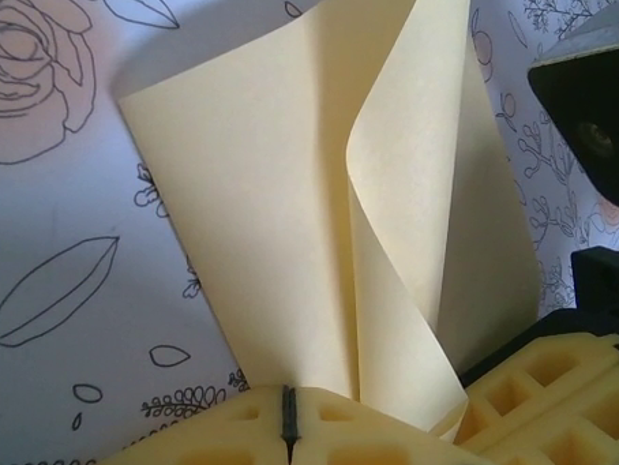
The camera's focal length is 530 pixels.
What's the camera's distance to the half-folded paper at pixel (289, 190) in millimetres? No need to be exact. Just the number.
88

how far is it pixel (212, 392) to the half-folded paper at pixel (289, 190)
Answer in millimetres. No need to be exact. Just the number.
36

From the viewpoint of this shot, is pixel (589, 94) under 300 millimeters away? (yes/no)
yes

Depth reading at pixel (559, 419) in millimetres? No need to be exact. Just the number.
106

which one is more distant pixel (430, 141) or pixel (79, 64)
pixel (430, 141)

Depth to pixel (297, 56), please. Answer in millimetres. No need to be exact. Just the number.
89

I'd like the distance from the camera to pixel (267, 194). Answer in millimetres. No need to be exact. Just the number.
86

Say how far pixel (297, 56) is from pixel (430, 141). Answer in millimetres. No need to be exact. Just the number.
29

